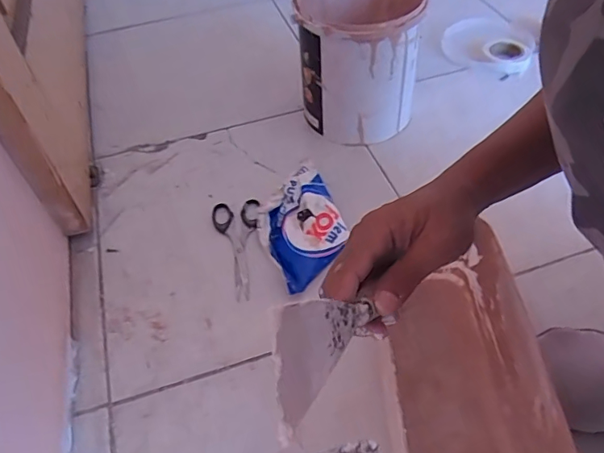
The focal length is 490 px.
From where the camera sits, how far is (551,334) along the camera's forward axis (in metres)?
0.508

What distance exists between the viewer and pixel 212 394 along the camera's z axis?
1.652 feet

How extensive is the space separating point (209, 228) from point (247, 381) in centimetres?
22.3

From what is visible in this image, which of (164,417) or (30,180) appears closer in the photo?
(164,417)

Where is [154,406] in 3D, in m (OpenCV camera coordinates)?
(-0.151, 0.184, 0.496)

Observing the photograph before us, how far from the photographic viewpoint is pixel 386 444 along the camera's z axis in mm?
468

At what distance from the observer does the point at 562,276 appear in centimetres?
56.6

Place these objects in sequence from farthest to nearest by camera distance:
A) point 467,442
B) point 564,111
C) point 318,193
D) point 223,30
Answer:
1. point 223,30
2. point 318,193
3. point 467,442
4. point 564,111

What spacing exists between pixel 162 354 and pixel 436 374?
0.292 metres

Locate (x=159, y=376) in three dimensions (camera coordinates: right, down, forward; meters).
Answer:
(-0.151, 0.159, 0.515)

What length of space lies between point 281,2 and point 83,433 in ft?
3.340

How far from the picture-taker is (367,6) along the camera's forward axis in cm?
70.9

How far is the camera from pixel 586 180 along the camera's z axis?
27.6cm

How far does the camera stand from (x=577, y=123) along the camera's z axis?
0.246m

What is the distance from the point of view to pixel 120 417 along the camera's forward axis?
489 millimetres

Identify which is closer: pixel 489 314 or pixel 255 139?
pixel 489 314

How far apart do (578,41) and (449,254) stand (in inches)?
6.03

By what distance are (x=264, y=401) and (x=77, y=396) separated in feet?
0.642

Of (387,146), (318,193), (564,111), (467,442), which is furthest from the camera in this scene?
(387,146)

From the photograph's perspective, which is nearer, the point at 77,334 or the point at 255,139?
the point at 77,334

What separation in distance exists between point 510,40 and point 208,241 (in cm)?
64.2

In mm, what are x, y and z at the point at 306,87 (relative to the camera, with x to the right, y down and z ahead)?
(6, -206, 720)

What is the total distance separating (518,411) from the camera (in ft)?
1.400
